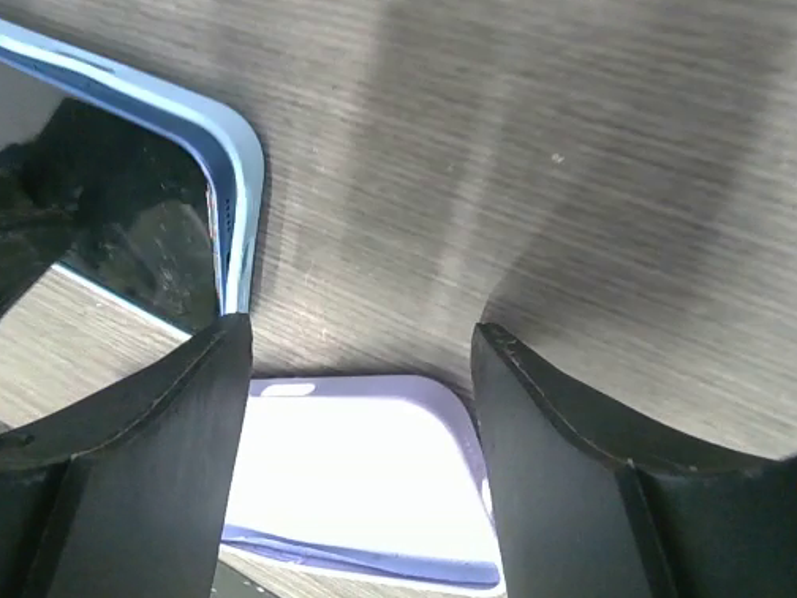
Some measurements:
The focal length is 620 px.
gap fingertips the phone at (155, 165) (millimetres) = 66
